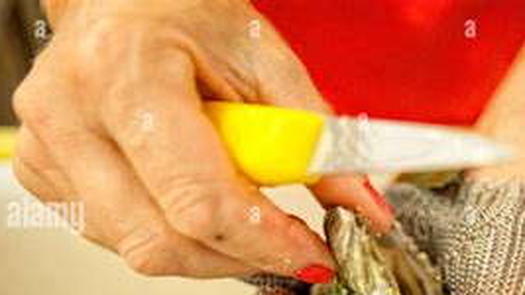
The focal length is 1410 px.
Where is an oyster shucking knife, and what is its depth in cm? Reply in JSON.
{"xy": [339, 144], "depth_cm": 51.4}
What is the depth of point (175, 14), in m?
0.54
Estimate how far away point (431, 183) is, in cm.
69.3
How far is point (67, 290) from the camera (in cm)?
87.2
